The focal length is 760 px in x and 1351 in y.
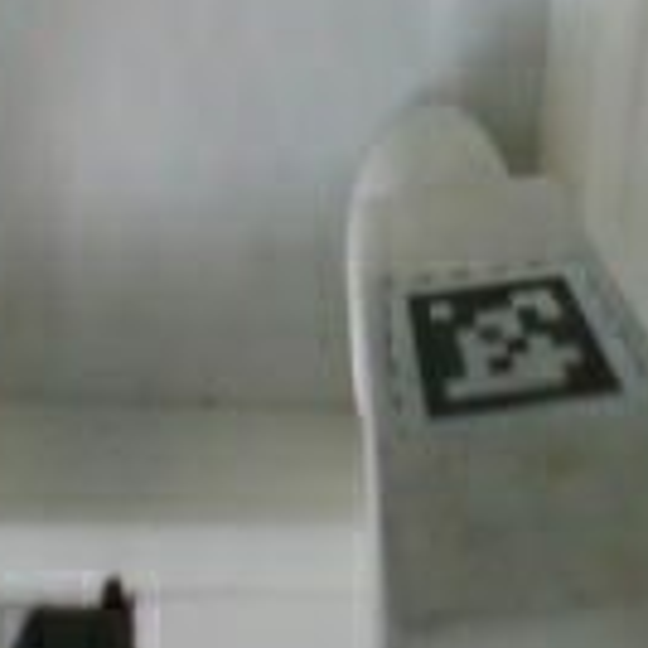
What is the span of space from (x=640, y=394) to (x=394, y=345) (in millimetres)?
28

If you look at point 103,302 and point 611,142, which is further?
point 103,302

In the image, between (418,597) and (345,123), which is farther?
(345,123)

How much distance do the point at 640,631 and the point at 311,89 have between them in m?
0.093

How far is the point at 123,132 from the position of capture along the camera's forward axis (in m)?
0.141

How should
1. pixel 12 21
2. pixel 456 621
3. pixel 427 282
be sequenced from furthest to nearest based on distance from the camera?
pixel 12 21, pixel 427 282, pixel 456 621

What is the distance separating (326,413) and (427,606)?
0.090 meters

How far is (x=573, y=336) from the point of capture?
0.087m

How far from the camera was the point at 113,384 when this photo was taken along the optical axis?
0.151 meters

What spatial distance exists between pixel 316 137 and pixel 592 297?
0.063 m

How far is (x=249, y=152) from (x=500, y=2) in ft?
0.161

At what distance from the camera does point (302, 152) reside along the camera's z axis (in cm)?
14.2

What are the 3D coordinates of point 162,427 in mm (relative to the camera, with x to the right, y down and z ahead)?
(-30, 11, 146)

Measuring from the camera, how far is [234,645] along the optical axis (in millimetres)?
132

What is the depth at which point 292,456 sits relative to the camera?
14.2cm

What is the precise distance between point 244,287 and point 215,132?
0.018m

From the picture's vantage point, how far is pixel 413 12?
13.7 cm

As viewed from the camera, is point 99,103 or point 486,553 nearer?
point 486,553

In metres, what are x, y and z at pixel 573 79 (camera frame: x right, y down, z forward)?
(0.042, -0.023, 0.125)

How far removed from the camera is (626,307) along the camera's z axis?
9.0cm

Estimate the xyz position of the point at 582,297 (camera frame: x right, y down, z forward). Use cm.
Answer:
(3.2, -0.2, 9.3)

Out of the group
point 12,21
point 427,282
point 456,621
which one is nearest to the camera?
point 456,621

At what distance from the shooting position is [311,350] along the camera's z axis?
0.150 meters
